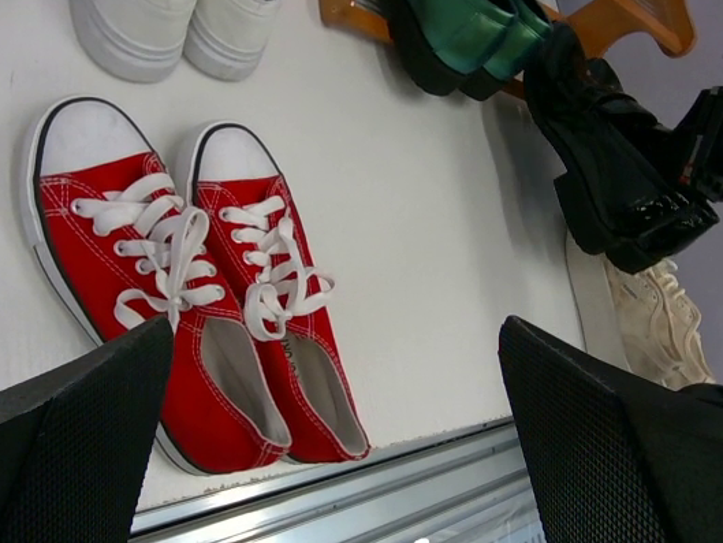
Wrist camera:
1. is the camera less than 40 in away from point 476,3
Yes.
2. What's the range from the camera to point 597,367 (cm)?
Close to 10.7 cm.
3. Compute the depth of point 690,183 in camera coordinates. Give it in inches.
It's 20.0 in away.
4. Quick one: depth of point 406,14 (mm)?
Roughly 525 mm from the viewpoint.
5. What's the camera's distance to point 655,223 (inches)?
Depth: 21.5 in.
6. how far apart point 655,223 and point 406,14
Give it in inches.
Around 12.8 in, point to point.
